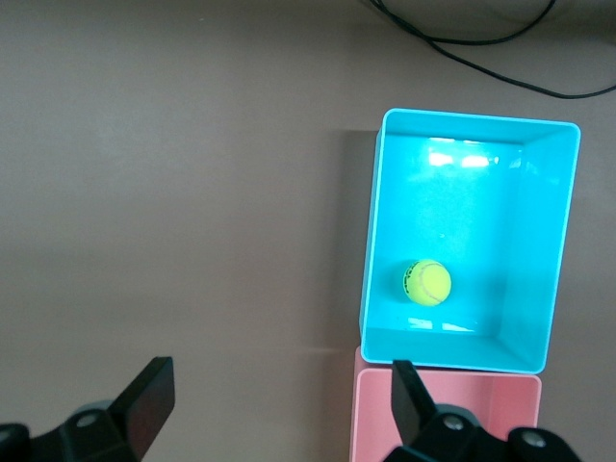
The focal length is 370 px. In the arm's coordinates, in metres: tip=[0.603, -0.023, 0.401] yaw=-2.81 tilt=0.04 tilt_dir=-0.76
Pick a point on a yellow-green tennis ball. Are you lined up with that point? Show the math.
Yellow-green tennis ball: at (426, 276)
Going straight down, the gripper lands at: (306, 251)
Gap right in the image ≈ 0.165 m
Gap up in the image ≈ -0.028 m
Image right, in the arm's axes = (cos(yaw), sin(yaw)) = (cos(-2.81), sin(-2.81)) = (-0.946, -0.326)
Image up, in the arm's axes = (-sin(yaw), cos(yaw)) = (0.326, -0.946)
Move = gap right × image right + gap up × image up = 0.165 × (-0.946, -0.326) + (-0.028) × (0.326, -0.946) = (-0.165, -0.027) m
Target = tip + move = (0.603, -0.023) + (-0.165, -0.027) = (0.438, -0.050) m
Distance to move = √((-0.165)² + (-0.027)²) = 0.167 m
Lined up (within 0.02 m)? 0.167 ≥ 0.02, so no
